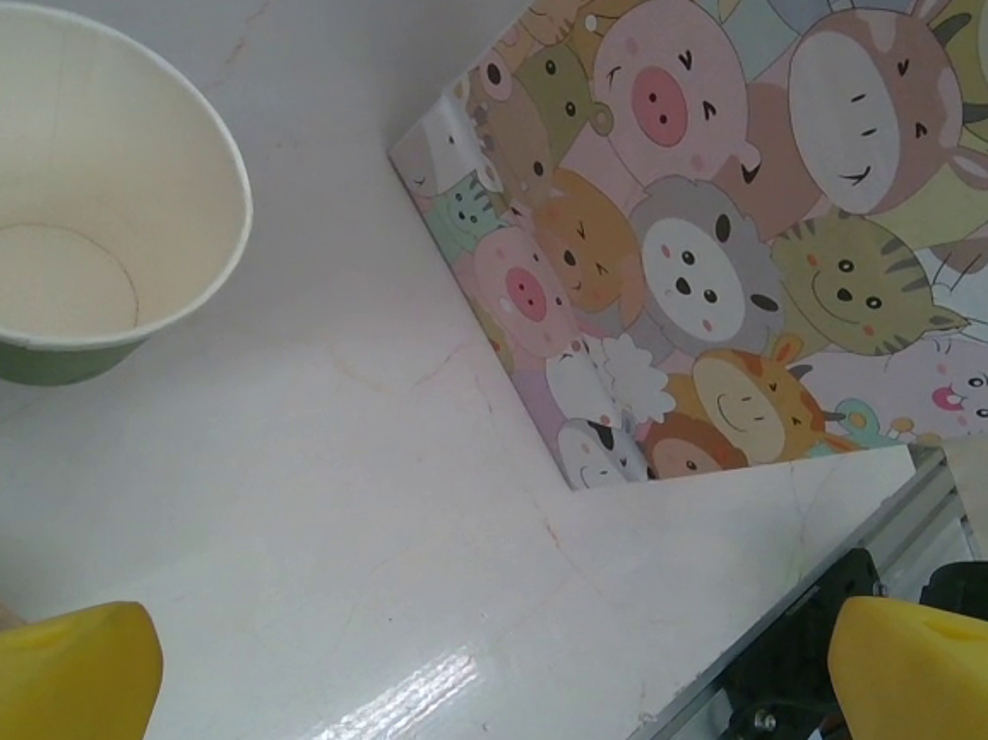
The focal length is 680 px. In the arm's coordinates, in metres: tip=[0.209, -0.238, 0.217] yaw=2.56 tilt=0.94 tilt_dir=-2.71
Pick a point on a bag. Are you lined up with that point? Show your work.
Bag: pixel (738, 232)
Spot straight below the gripper: (177, 613)
Offset right in the picture ≈ 0.129 m
Offset up in the picture ≈ 0.123 m
Picture right, in the arm's axes = (cos(yaw), sin(yaw)) = (cos(2.56), sin(2.56)) = (-0.836, 0.549)
Picture up, in the arm's axes = (-sin(yaw), cos(yaw)) = (-0.549, -0.836)
Move = offset right * picture right + offset up * picture up = 0.129 * (-0.836, 0.549) + 0.123 * (-0.549, -0.836) = (-0.175, -0.032) m
Goal = tip + move = (0.209, -0.238) + (-0.175, -0.032) = (0.034, -0.270) m
Length of the move = sqrt((-0.175)^2 + (-0.032)^2) = 0.178 m
Lined up (within 0.02 m)? 0.178 >= 0.02, so no
